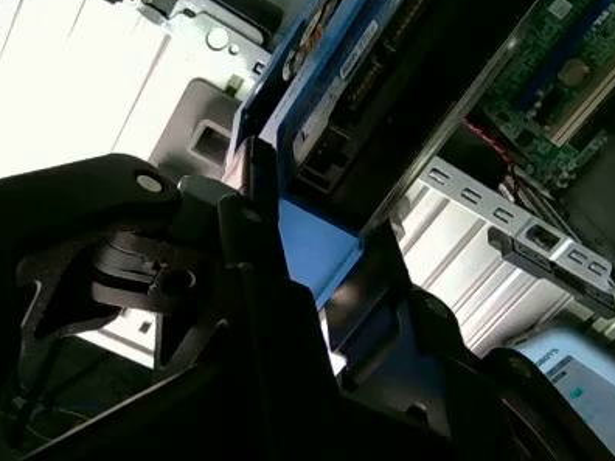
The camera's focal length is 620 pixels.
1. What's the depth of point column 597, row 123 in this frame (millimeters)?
It's 473 millimeters away.
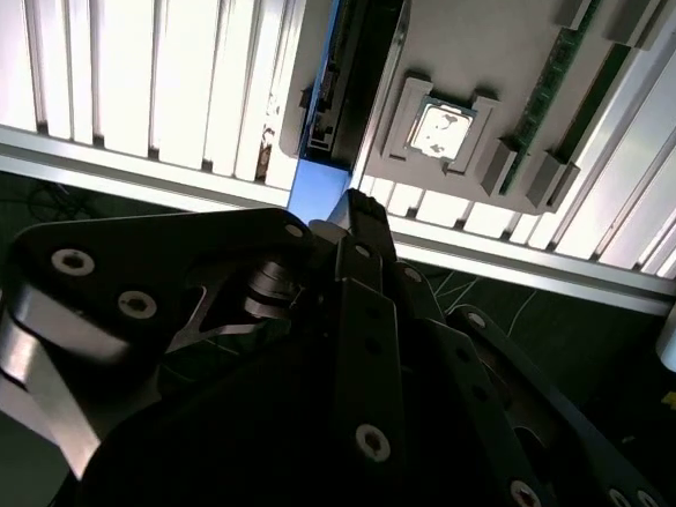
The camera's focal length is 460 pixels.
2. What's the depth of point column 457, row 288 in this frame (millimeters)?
It's 1453 millimeters away.
